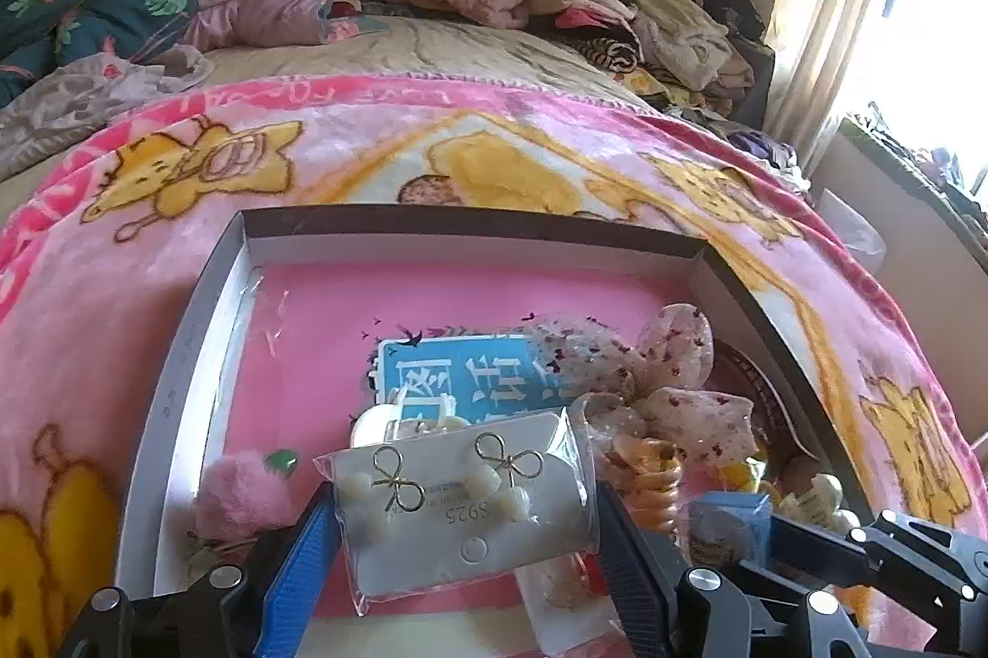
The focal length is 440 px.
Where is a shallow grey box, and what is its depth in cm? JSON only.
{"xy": [177, 427], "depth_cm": 14.1}
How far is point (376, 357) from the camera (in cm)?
20.4
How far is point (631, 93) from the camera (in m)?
0.764
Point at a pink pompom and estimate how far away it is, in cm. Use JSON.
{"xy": [240, 500], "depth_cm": 11.9}
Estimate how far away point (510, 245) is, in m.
0.251
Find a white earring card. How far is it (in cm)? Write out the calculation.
Location: (457, 506)
Endpoints: (446, 432), (483, 578)
Span in the image = sqrt((483 - 446)^2 + (578 - 432)^2) = 151 px
Real span ≈ 3.9 cm
Depth = focal length * real span / span in the image = 440 * 3.9 / 151 = 11.4 cm
